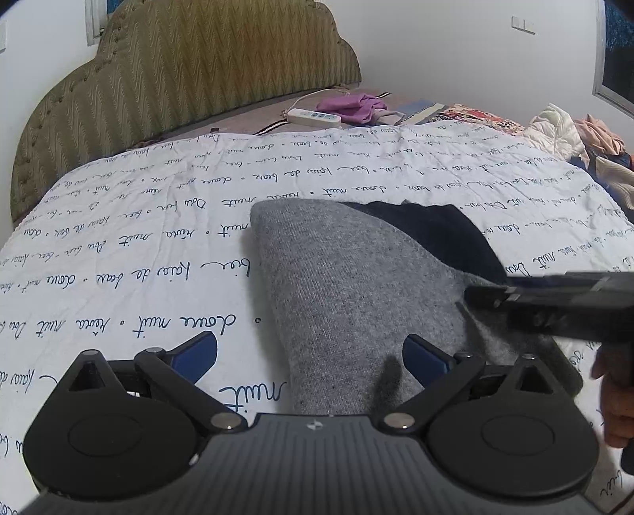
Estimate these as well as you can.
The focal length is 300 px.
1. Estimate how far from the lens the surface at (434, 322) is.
18.9 cm
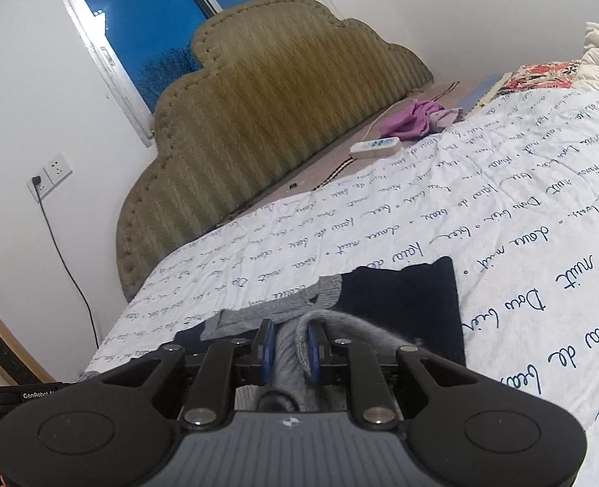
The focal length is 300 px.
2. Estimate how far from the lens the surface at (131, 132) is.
93.3 cm
